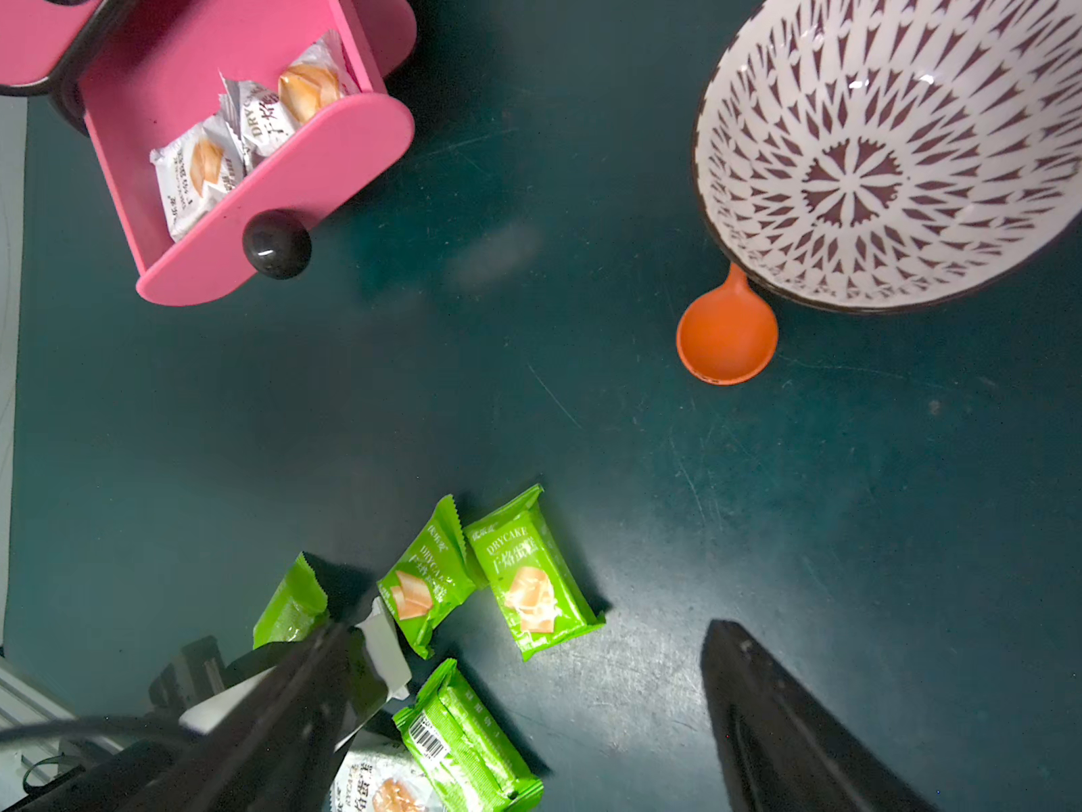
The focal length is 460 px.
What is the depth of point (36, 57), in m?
0.217
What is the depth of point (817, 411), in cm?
20.5
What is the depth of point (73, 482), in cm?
45.7
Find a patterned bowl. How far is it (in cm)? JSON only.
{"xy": [907, 141], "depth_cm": 17.9}
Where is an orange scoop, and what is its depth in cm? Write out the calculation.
Pixel: (727, 337)
Endpoints: (691, 373), (763, 300)
Apparent size = √((763 - 691)² + (373 - 300)²) = 103 px
True size ≈ 4.5 cm
Distance from the camera = focal length × true size / apparent size = 460 × 4.5 / 103 = 20.1 cm
